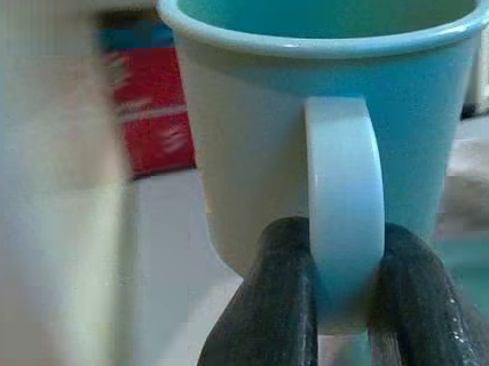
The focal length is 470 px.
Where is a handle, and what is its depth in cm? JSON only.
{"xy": [344, 212], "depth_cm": 7.9}
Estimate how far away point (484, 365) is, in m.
0.062
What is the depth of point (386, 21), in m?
0.150
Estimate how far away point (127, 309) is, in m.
0.378
